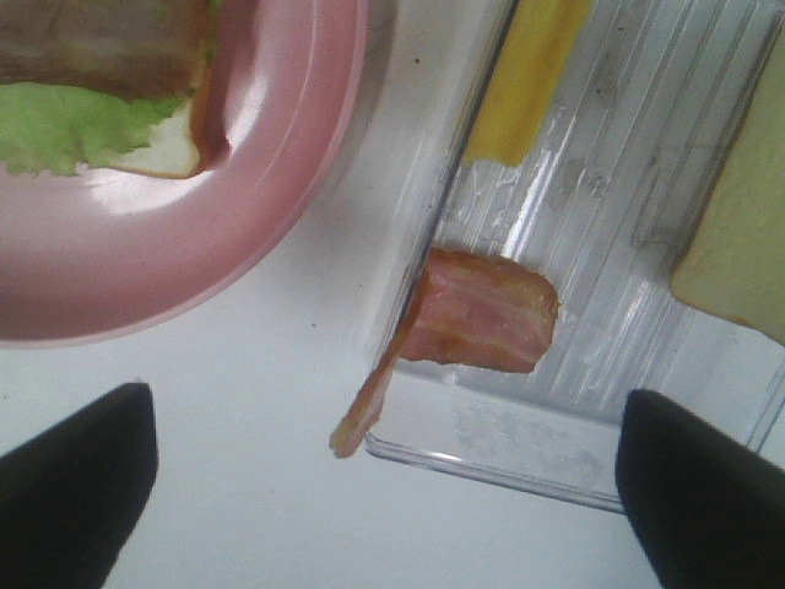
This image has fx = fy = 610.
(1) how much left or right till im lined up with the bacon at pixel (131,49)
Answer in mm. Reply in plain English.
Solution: Roughly 71 millimeters to the left for the bacon at pixel (131,49).
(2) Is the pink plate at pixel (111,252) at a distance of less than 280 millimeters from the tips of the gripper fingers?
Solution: Yes.
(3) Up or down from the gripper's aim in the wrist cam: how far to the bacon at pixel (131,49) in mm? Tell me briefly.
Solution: Around 68 millimeters up, I think.
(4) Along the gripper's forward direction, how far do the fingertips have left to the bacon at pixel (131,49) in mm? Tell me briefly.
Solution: 82 millimeters more.
